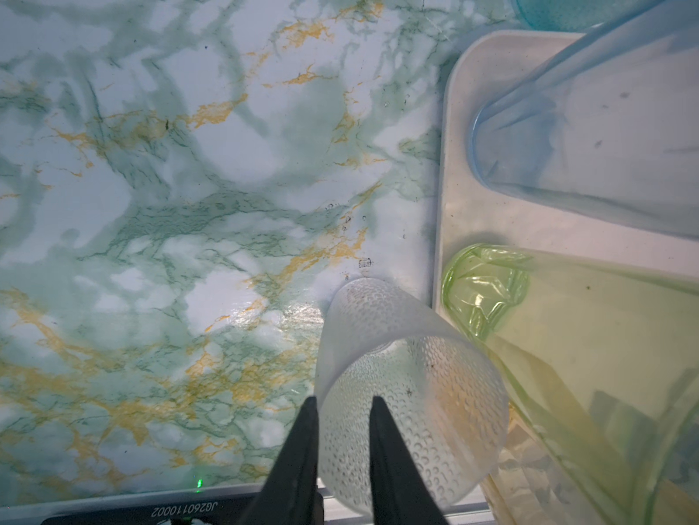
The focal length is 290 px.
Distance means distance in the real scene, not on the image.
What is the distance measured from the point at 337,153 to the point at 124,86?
0.125 m

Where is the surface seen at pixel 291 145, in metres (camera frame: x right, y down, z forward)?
(-0.036, -0.068, 0.176)

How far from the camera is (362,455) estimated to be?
129 millimetres

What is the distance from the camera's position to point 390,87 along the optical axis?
176 millimetres

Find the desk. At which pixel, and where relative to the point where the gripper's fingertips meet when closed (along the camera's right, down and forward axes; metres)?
[132, 204], offset (-0.128, -0.078, 0.075)

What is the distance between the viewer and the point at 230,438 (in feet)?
0.719

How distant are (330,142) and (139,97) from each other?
0.111 meters

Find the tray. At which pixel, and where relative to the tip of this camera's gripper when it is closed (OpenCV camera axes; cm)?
(449, 218), offset (7.0, -7.3, 10.0)

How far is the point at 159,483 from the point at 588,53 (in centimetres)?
33.3

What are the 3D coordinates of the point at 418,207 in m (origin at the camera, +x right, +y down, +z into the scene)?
(0.046, -0.035, 0.197)

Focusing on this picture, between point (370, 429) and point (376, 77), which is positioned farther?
point (376, 77)

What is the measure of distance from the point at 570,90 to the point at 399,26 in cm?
10.9

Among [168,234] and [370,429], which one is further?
[168,234]

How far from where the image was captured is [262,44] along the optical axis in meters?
0.160

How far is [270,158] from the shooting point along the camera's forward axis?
17.6cm

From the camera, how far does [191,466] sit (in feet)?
0.722

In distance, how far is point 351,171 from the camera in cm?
18.5

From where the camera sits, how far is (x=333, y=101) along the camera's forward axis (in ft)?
0.569

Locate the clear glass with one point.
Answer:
(427,409)

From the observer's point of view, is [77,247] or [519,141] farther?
[77,247]
